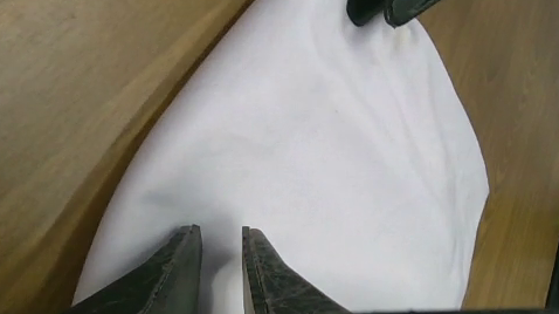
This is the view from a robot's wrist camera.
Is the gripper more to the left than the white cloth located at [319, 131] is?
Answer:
yes
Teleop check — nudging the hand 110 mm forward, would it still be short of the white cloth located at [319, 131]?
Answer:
no
